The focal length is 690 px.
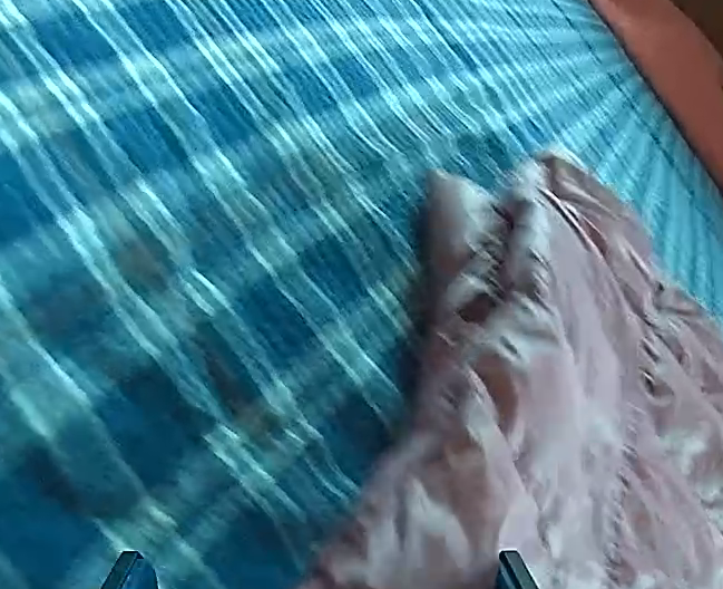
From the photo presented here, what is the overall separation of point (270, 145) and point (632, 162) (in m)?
0.536

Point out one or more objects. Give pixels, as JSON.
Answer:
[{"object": "pink jacket", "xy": [599, 480]}]

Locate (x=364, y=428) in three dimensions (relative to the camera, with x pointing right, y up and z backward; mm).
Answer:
(1, -36, -183)

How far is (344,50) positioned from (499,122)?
12.5 cm

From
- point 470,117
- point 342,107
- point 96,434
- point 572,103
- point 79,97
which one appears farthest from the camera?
point 572,103

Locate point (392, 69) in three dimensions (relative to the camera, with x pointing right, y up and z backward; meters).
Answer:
(0.015, 0.104, -0.306)

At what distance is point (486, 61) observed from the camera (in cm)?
42.0

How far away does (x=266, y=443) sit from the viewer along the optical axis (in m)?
0.158

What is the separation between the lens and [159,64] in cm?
19.3

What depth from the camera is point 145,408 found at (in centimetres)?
13.9

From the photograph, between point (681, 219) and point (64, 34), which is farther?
point (681, 219)

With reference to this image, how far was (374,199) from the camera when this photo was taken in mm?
242

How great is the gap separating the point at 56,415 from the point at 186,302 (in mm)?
46

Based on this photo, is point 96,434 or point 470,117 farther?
point 470,117

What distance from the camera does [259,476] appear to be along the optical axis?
152 millimetres

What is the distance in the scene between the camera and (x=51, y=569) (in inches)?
4.28

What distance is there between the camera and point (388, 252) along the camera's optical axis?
9.08 inches

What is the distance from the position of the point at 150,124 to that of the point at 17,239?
0.192 feet
